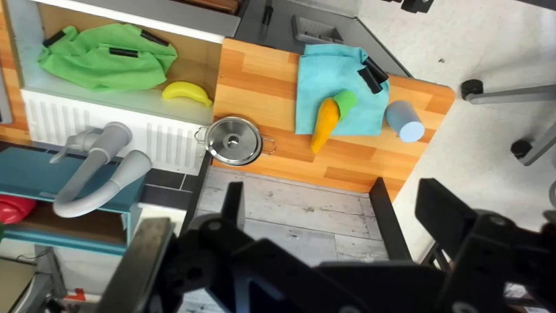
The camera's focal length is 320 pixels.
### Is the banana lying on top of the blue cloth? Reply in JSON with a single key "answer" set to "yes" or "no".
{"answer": "no"}

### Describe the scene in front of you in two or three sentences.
You are looking down at a play-kitchen-like setup with a wooden counter holding a blue cloth, an orange carrot-like toy and a bluish-grey cup, with a small metal pot at the counter's edge. To the left, a green cloth and a yellow banana lie in an open compartment, above grey pipes and a blue shelf. Your dark gripper is visible along the bottom of the view.

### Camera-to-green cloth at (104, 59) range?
596 millimeters

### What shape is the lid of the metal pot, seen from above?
Round

